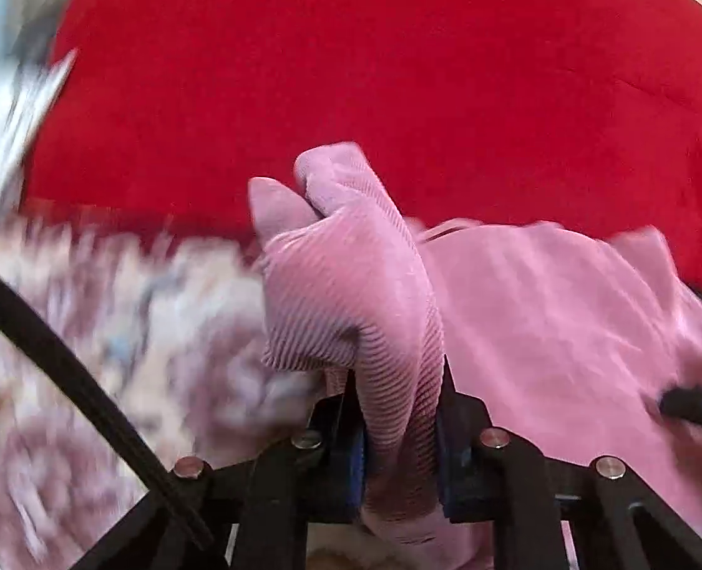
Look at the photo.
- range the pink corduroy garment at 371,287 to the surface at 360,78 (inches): 15
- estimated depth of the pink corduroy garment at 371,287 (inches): 3
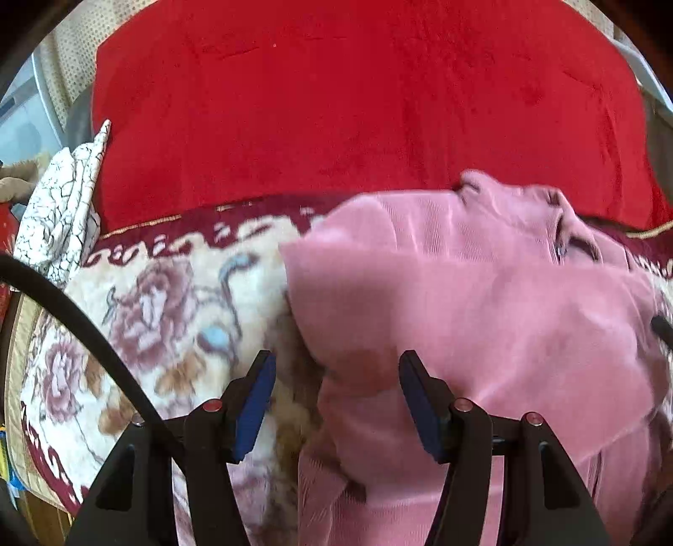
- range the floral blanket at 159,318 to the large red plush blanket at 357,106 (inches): 13
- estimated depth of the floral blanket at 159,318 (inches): 8
